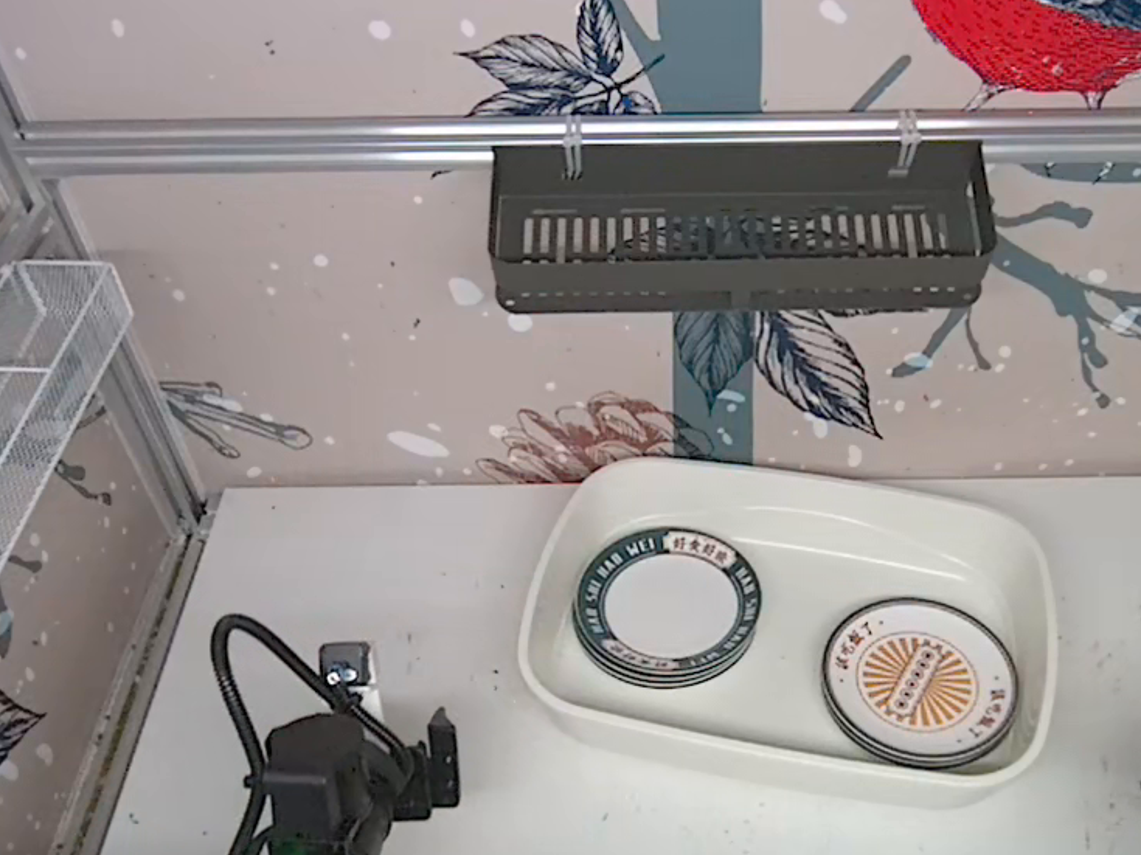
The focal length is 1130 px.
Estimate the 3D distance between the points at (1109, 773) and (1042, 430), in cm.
39.7
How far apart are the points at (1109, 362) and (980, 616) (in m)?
0.304
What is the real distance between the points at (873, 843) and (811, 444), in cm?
46.4
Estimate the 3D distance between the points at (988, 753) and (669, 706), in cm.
28.8
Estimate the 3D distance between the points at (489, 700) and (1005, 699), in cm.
48.0
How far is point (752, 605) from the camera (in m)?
1.090
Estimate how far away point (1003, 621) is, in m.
1.101
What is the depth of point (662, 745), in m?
0.939
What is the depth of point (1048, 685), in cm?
96.6
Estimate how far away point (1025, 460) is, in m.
1.256
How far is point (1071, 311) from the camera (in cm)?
111.7
